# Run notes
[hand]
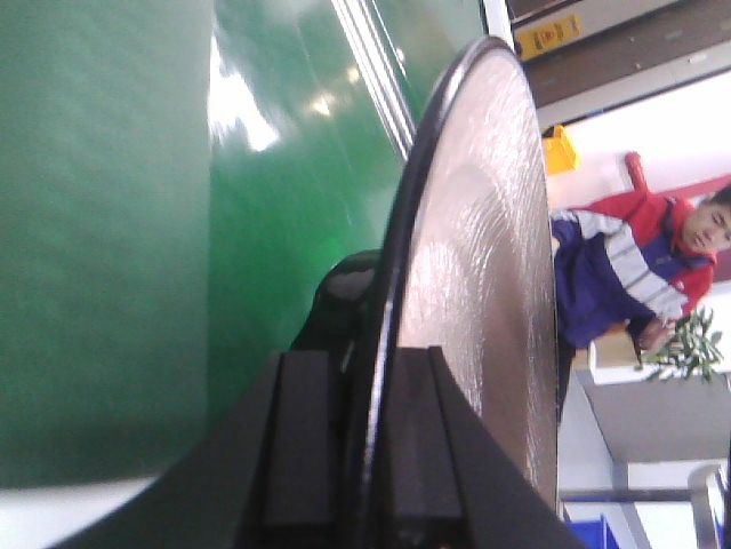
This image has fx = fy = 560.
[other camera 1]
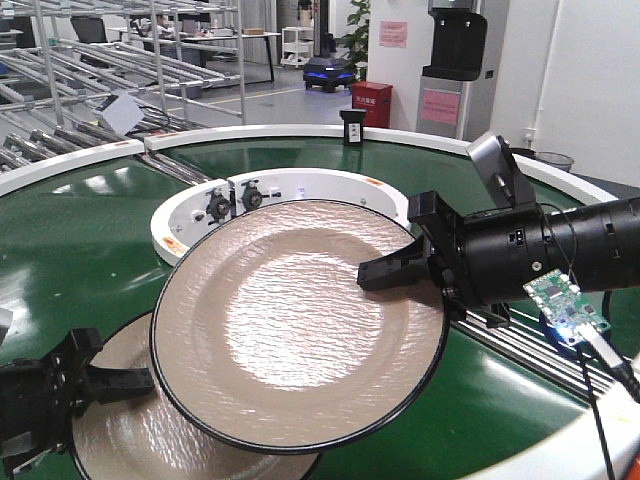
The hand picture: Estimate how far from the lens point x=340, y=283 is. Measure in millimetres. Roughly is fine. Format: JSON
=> {"value_mm": 355}
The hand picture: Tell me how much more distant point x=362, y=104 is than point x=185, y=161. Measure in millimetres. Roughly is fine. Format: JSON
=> {"value_mm": 284}
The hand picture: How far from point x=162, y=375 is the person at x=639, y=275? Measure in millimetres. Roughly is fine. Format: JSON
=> {"value_mm": 1771}
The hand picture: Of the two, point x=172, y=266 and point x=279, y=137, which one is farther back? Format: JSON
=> {"value": "point x=279, y=137"}
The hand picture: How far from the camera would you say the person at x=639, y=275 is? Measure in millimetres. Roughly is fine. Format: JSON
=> {"value_mm": 1780}
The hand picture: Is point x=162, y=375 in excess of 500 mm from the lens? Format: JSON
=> {"value": false}
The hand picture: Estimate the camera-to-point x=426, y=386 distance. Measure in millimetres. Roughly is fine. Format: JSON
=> {"value_mm": 98}
